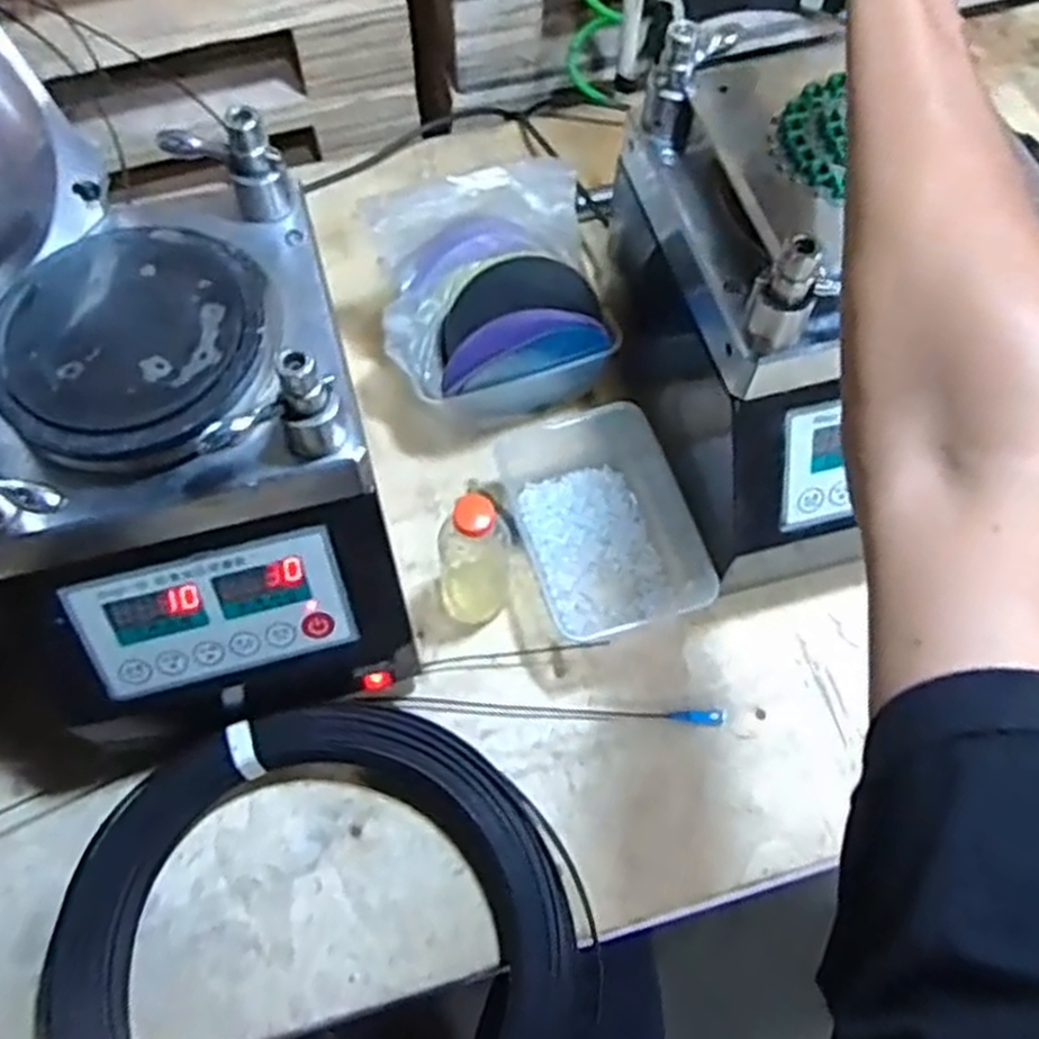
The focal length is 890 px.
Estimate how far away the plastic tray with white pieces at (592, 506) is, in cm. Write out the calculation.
Endpoints: (562, 416), (646, 625)
Real size ≈ 17.2 cm
Size in pixels = √((646 − 562)² + (625 − 416)²) = 225 px
Depth = focal length × real size / size in pixels = 890 × 17.2 / 225 = 68.0 cm
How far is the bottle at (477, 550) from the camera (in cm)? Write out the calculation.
Endpoints: (475, 490), (472, 626)
Real size ≈ 9.7 cm
Size in pixels = √((475 − 472)² + (626 − 490)²) = 136 px
Depth = focal length × real size / size in pixels = 890 × 9.7 / 136 = 63.5 cm
